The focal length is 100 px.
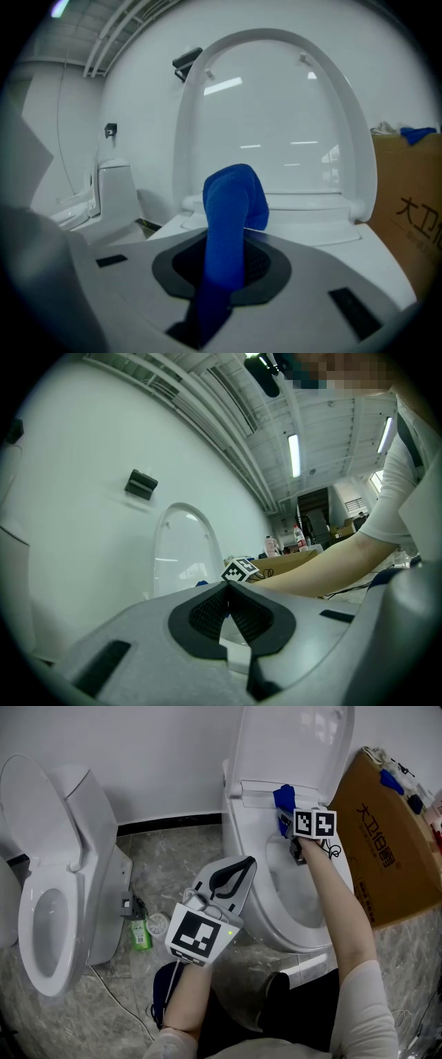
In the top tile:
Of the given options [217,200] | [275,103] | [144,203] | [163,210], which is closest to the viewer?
[217,200]

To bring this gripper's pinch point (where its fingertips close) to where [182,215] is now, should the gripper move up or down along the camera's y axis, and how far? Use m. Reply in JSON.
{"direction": "down", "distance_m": 0.031}

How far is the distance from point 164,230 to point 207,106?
296mm

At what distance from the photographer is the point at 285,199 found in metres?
0.164

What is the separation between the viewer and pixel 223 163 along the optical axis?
0.226 meters

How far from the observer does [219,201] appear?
8.7 centimetres

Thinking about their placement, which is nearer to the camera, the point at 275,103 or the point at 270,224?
the point at 270,224

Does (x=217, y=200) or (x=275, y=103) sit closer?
(x=217, y=200)

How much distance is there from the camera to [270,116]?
0.185m

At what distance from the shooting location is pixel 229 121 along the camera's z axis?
216mm

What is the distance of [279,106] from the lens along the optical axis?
0.576ft

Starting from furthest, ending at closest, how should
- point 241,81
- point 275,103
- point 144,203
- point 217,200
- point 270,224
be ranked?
point 144,203
point 241,81
point 275,103
point 270,224
point 217,200

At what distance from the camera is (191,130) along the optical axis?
9.51 inches

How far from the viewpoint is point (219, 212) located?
0.082m

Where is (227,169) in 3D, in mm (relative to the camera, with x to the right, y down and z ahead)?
(5, -7, 107)

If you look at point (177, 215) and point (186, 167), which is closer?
point (177, 215)

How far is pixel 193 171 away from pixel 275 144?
19.2cm

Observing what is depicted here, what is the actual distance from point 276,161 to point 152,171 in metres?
0.737

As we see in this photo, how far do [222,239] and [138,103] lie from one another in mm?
1052

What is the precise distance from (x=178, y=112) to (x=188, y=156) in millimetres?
109

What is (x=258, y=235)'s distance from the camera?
0.273ft

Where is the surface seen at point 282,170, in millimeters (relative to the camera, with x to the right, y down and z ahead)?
(114, -12, 183)

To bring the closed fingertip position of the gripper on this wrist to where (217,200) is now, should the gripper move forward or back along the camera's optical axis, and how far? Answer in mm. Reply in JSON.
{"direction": "back", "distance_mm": 19}

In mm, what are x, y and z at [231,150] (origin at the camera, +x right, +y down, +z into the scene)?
(17, -58, 219)

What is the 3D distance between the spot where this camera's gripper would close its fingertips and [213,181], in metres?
0.049

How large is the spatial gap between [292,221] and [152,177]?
0.787 m

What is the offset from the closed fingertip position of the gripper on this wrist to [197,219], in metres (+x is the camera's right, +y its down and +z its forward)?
(-0.043, 0.031, 0.087)
